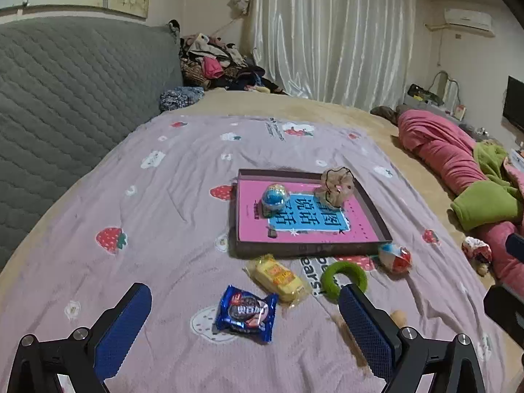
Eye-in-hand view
Query: Looking at the picture, is the brown scrunchie down or up from the dark tray at column 309, row 252? Just say which.
Result: Up
Query: If the robot picked up the red-and-blue egg at column 394, row 258, which horizontal direction would it need to carry it to reach the yellow snack pack?
Result: Left
Query: What depth direction, closer to the camera or farther from it, takes the yellow snack pack to the brown scrunchie?
Result: Farther
Query: Which horizontal direction in the frame leads the blue cookie packet to the red-and-blue egg at column 394, row 258?
Result: Right
Query: From the red-and-blue egg at column 394, row 258, in which camera directions and by how much does the blue foil egg at column 275, row 195 lie? Left/right, up/down, forward/back please. Give it in m.
Result: Left by 0.206 m; up by 0.115 m; forward by 0.101 m
Query: Keeping the dark tray at column 309, row 252 where it is, which way must the red-and-blue egg at column 394, row 258 be moved to reach it, right or left?
Result: Left
